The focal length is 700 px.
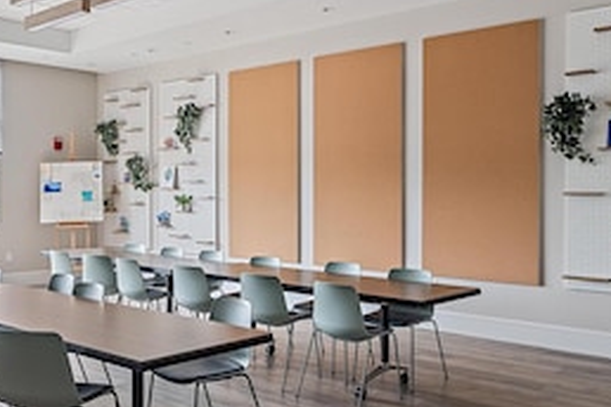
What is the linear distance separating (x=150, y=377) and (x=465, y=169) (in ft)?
11.7

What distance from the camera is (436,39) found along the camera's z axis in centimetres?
700

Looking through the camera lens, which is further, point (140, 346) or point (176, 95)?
point (176, 95)

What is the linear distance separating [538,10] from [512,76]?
2.03 ft

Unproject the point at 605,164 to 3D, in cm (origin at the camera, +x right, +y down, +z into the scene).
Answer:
(254, -34, 605)

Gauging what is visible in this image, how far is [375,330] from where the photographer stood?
487cm

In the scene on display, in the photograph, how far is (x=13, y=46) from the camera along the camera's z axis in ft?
29.1

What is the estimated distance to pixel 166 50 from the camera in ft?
29.7

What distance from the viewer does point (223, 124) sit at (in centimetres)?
892

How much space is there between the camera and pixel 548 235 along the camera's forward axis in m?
6.36

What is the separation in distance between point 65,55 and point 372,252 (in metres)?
5.14

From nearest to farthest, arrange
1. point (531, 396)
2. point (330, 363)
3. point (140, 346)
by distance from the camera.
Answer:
1. point (140, 346)
2. point (531, 396)
3. point (330, 363)

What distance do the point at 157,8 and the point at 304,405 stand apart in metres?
5.20

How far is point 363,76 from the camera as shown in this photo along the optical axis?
7.54 m

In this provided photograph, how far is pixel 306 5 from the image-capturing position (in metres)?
7.03

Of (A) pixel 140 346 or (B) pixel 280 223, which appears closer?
(A) pixel 140 346

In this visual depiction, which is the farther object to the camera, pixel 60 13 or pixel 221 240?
pixel 221 240

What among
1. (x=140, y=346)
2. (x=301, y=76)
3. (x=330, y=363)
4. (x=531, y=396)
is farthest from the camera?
(x=301, y=76)

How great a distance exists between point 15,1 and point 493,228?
4736 millimetres

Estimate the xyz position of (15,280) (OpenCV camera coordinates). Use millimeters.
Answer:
(-4083, 1074, 9795)

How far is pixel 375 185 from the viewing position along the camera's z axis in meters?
7.44

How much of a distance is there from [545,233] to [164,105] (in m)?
5.52

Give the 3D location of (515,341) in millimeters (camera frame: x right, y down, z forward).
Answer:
(1909, 1262, 6514)
